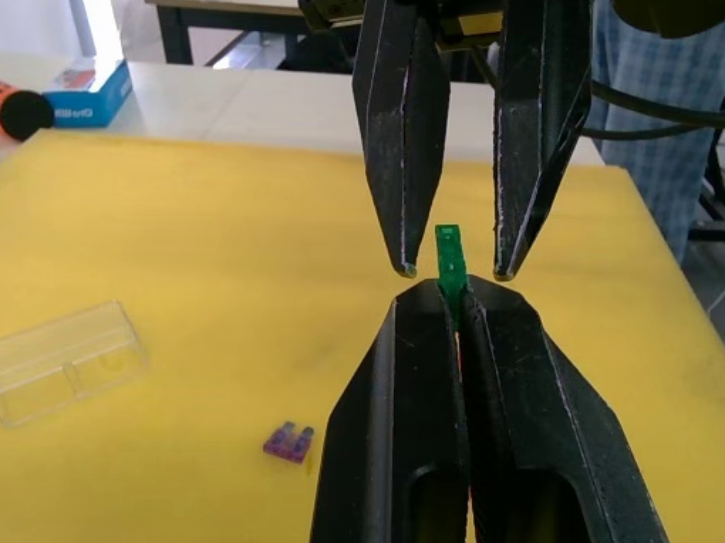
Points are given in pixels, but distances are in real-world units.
* **range the spot at [448, 411] to the spot at [172, 22]:** 132 cm
* **closer to camera (the spot at [172, 22] vs the spot at [309, 432]):** the spot at [309, 432]
* **the spot at [272, 461] range from camera:** 25 cm
* **camera range to the spot at [12, 408]:** 27 cm
* **Distance (the spot at [12, 408], the spot at [272, 461]):** 13 cm
* **dist the spot at [309, 432] to the spot at [410, 103]:** 18 cm
* **depth to the spot at [448, 411]:** 6 cm
* **the spot at [410, 103] range from camera:** 11 cm
